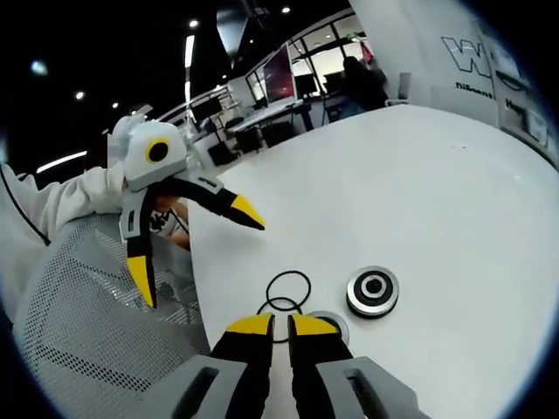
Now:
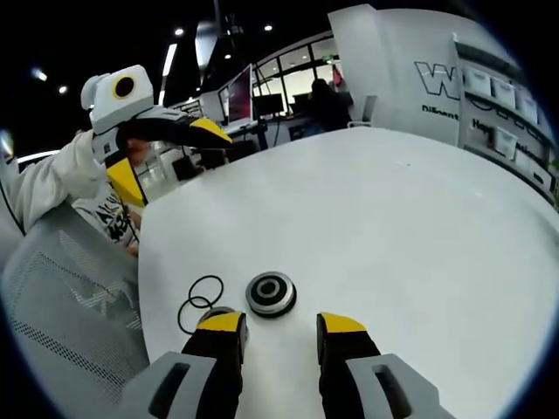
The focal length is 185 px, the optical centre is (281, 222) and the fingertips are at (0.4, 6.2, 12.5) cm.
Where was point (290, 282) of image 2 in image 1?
[394, 280]
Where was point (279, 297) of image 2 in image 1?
[385, 297]
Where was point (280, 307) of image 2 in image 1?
[388, 307]
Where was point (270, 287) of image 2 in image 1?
[376, 285]
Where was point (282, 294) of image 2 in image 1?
[389, 294]
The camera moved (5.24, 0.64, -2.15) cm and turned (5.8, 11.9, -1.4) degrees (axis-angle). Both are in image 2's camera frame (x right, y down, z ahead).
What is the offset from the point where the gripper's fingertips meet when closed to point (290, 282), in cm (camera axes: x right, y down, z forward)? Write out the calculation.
In image 1: (394, 280)
Lens distortion: too large to triangulate
Estimated depth ≈ 15.0 cm
Right of the camera = (x - centre x) * depth / focal length = (290 - 281) * 15.0 / 185 = 0.7 cm
Down from the camera = (y - centre y) * depth / focal length = (282 - 222) * 15.0 / 185 = 4.9 cm
From the fingertips = (right, down, depth) - fingertips = (0.7, 4.9, 15.0) - (0.4, 6.2, 12.5) = (0.3, -1.3, 2.5) cm
Between the fingers? no
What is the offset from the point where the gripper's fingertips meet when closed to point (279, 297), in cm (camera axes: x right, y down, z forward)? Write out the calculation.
In image 1: (385, 297)
Lens distortion: too large to triangulate
Estimated depth ≈ 14.0 cm
Right of the camera ≈ -0.2 cm
Down from the camera ≈ 6.0 cm
From the fingertips = (right, down, depth) - fingertips = (-0.2, 6.0, 14.0) - (0.4, 6.2, 12.5) = (-0.6, -0.2, 1.5) cm
Between the fingers? maybe
